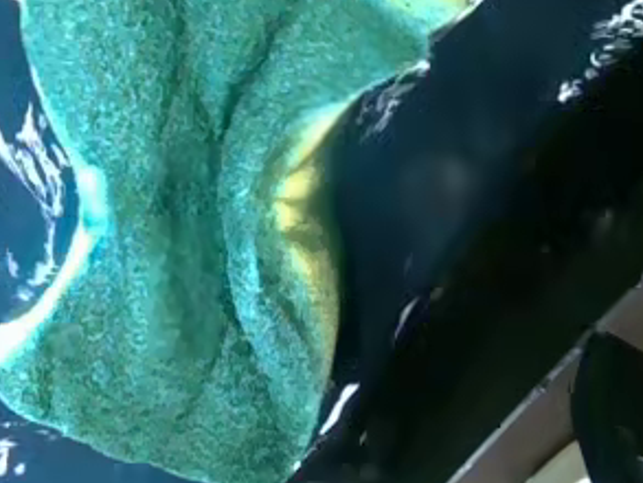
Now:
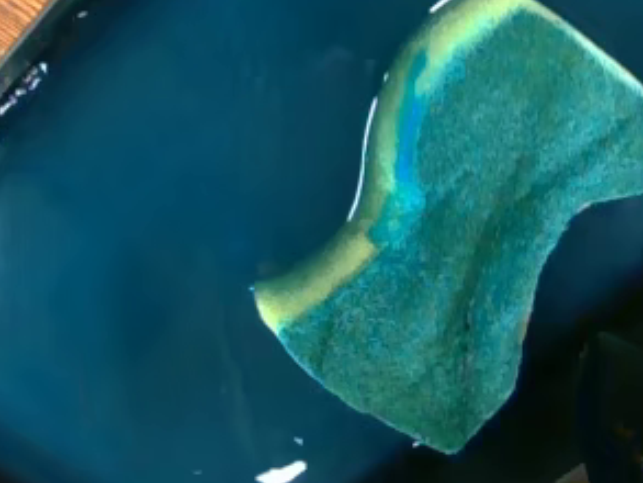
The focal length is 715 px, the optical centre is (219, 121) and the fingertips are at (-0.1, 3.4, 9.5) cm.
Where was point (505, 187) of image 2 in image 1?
[164, 120]
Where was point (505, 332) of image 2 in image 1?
[259, 323]
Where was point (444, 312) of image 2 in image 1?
[157, 313]
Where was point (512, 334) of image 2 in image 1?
[277, 325]
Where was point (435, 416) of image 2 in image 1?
[230, 452]
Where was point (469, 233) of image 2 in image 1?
[134, 198]
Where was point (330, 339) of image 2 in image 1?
[52, 371]
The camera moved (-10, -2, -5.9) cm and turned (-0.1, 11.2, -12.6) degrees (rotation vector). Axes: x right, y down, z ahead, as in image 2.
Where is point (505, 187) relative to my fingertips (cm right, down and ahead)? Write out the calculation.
Match in image 1: (164, 120)
Lens distortion: small
Corrected for the turn = (164, 120) rotated by (0.1, -11.2, 12.6) degrees = (22, 91)
Disparity in x = 22 − 505 = -483 px
Pixels from centre = 22 − 219 = -197 px
Depth = (focal length × move right − pixels from centre × move ahead) / disparity = (715 × (-10) − (-197) × (-5.9)) / (-483) = (-7150 − 1162.3) / (-483) = -8312.3 / (-483) = 17.2 cm
Right of the camera = (x − centre x) × depth / focal length = (505 − 219) × 17.2 / 715 = 6.9 cm
Down from the camera = (y − centre y) × depth / focal length = (187 − 121) × 17.2 / 715 = 1.6 cm
From the fingertips = (right, down, depth) − fingertips = (6.9, 1.6, 17.2) − (-0.1, 3.4, 9.5) = (7.0, -1.8, 7.7) cm
Between the fingers? no
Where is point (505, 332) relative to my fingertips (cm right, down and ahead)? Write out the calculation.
Match in image 1: (259, 323)
Lens distortion: small
Corrected for the turn = (259, 323) rotated by (0.1, -11.2, 12.6) degrees = (74, 313)
Disparity in x = 74 − 505 = -431 px
Pixels from centre = 74 − 219 = -145 px
Depth = (focal length × move right − pixels from centre × move ahead) / disparity = (715 × (-10) − (-145) × (-5.9)) / (-431) = (-7150 − 855.5) / (-431) = -8005.5 / (-431) = 18.6 cm
Right of the camera = (x − centre x) × depth / focal length = (505 − 219) × 18.6 / 715 = 7.4 cm
Down from the camera = (y − centre y) × depth / focal length = (332 − 121) × 18.6 / 715 = 5.5 cm
From the fingertips = (right, down, depth) − fingertips = (7.4, 5.5, 18.6) − (-0.1, 3.4, 9.5) = (7.5, 2.1, 9.1) cm
Between the fingers? no
